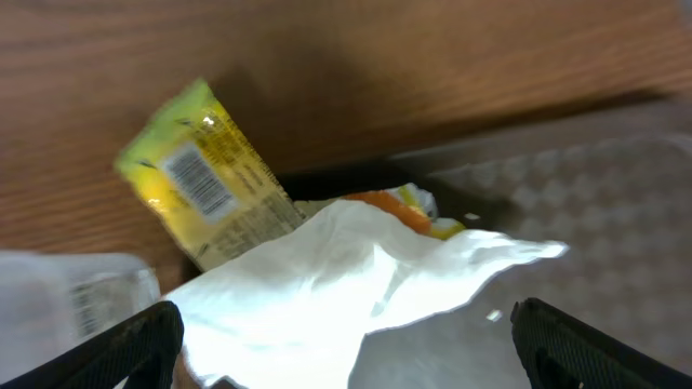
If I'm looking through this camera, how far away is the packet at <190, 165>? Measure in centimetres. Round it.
Roughly 13 cm
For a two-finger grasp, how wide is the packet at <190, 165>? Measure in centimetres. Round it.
Roughly 6 cm
